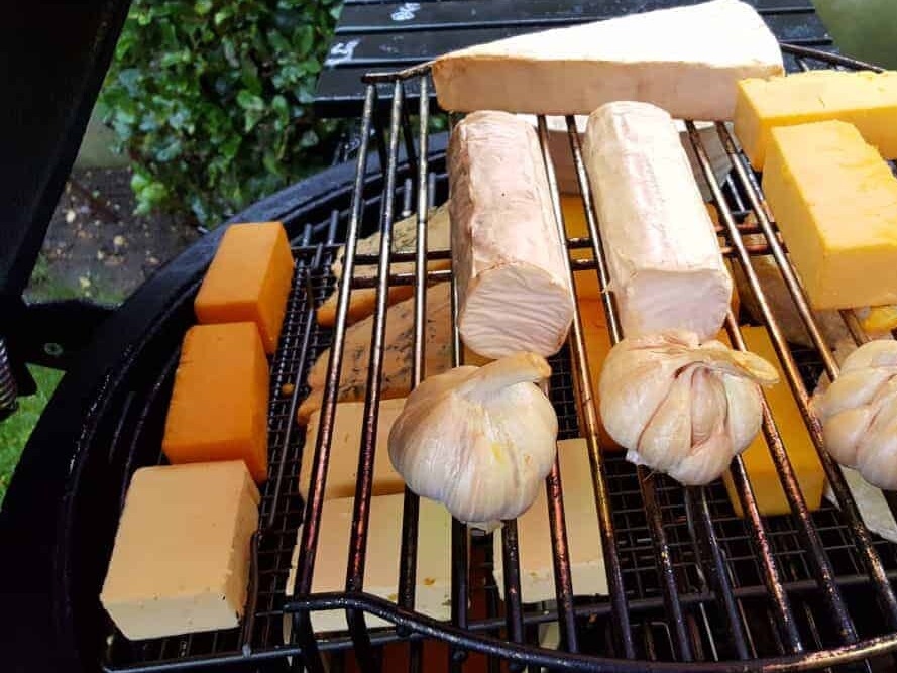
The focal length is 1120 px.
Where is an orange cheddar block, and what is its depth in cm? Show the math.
Location: (791, 443)
Edges: (764, 329), (783, 514)
Span in the image = sqrt((783 - 764)^2 + (514 - 329)^2) = 186 px
Real span: about 8.1 cm
Distance from the camera = focal length * real span / span in the image = 1120 * 8.1 / 186 = 48.8 cm
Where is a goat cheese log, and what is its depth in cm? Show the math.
Location: (505, 238)
Edges: (488, 110), (522, 350)
Span in the image = sqrt((522 - 488)^2 + (350 - 110)^2) = 242 px
Real span: about 10.0 cm
Distance from the camera = focal length * real span / span in the image = 1120 * 10.0 / 242 = 46.3 cm
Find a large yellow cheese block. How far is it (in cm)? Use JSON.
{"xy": [834, 102], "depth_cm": 54.9}
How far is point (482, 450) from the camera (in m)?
0.393
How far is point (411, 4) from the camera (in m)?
0.715
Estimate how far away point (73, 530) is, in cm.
48.0
